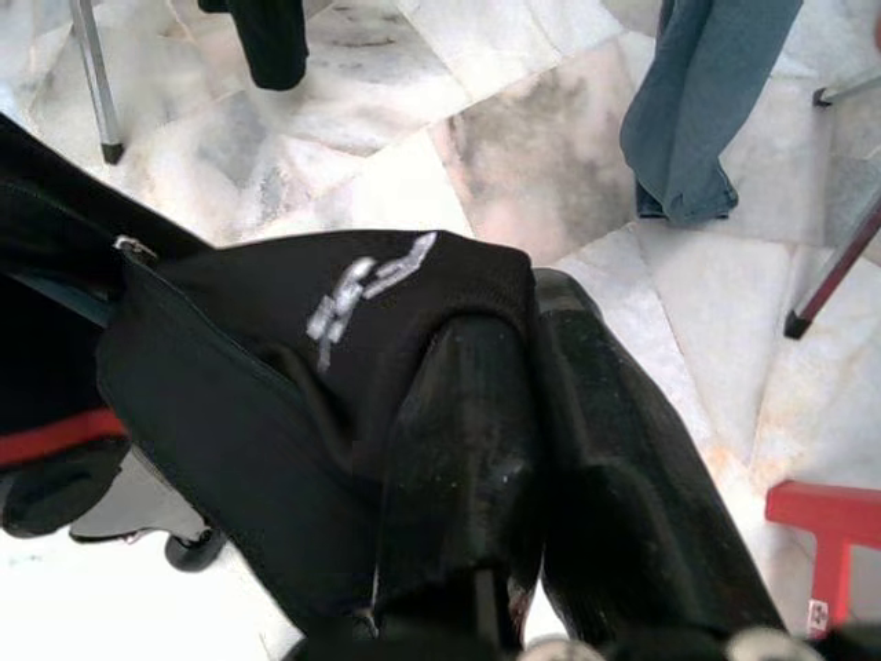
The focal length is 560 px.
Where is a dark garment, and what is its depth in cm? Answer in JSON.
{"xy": [720, 47], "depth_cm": 42.9}
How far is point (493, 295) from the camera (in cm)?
7.5
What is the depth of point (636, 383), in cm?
6.4
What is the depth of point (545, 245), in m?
0.783
